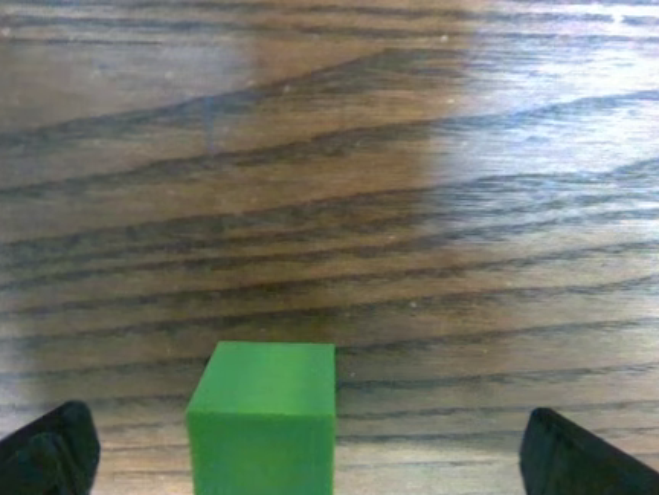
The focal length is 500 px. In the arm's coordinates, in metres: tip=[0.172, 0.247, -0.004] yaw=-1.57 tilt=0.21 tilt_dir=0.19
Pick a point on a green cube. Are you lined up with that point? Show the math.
Green cube: pixel (264, 433)
Spot straight below the gripper: (307, 433)
Offset right in the picture ~ -0.007 m
Offset up in the picture ~ 0.008 m
Picture right, in the arm's axes = (cos(yaw), sin(yaw)) = (cos(-1.57), sin(-1.57)) = (0.001, -1.000)
Picture up, in the arm's axes = (-sin(yaw), cos(yaw)) = (1.000, 0.001)
Move = offset right * picture right + offset up * picture up = -0.007 * (0.001, -1.000) + 0.008 * (1.000, 0.001) = (0.008, 0.007) m
New position = tip + move = (0.172, 0.247) + (0.008, 0.007) = (0.180, 0.254) m
Length of the move = sqrt(0.008**2 + 0.007**2) = 0.011 m
Lined up (within 0.02 m)? 0.011 < 0.02, so yes
